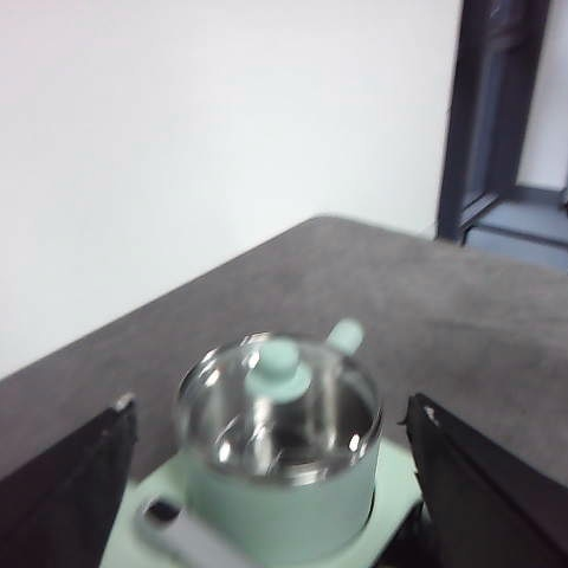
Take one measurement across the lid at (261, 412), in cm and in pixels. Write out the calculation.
Real span ≈ 15.4 cm
Endpoints: (178, 426), (377, 393)
Span in the image = sqrt((377 - 178)^2 + (426 - 393)^2) = 202 px
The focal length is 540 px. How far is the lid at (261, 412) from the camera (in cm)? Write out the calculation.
Distance = focal length * real span / span in the image = 540 * 15.4 / 202 = 41.2 cm
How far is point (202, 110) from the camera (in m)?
0.82
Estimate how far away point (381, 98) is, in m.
1.21
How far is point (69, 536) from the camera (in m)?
0.09
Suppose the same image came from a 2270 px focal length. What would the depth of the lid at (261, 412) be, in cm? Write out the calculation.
Distance = focal length * real span / span in the image = 2270 * 15.4 / 202 = 173.1 cm
